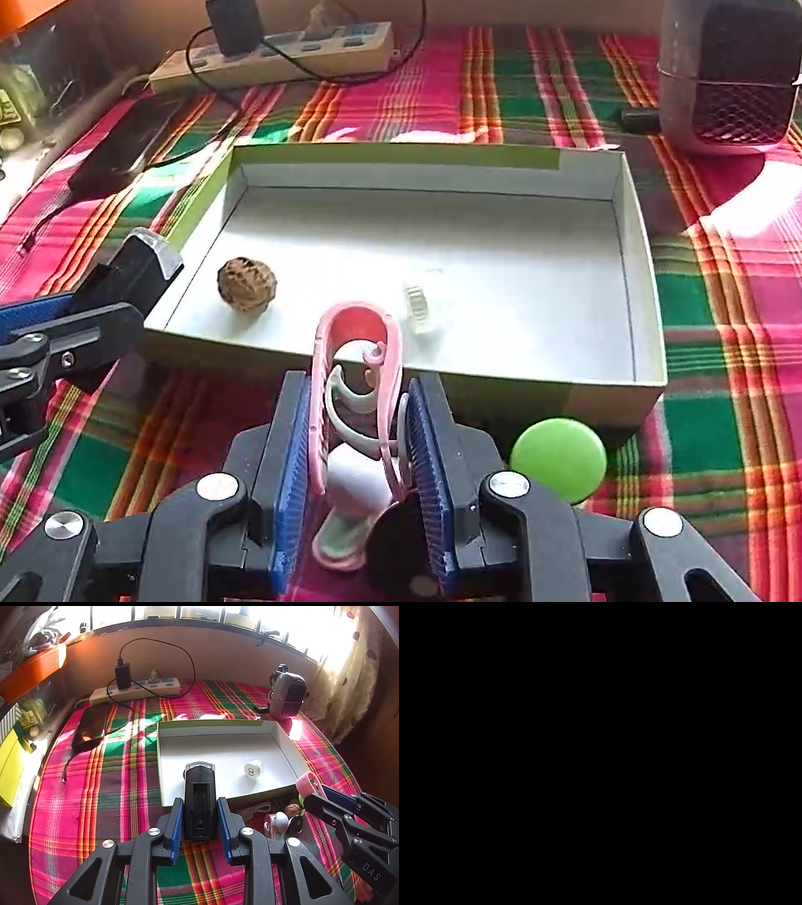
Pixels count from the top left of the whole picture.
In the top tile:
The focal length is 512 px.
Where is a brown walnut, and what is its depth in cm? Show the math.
Position in the image: (245, 286)
Edges: (223, 265), (269, 302)
Span in pixels = sqrt((269 - 223)^2 + (302 - 265)^2) = 59 px
Actual span ≈ 3.0 cm
Distance = focal length * actual span / span in pixels = 512 * 3.0 / 59 = 26.0 cm
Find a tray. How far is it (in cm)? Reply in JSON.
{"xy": [642, 268], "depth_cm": 20.7}
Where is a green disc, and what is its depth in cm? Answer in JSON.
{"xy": [559, 459], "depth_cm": 15.3}
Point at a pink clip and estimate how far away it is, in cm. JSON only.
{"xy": [358, 368], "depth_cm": 12.2}
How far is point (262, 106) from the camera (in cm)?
44.0
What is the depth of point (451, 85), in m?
0.411
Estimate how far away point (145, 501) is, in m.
0.194
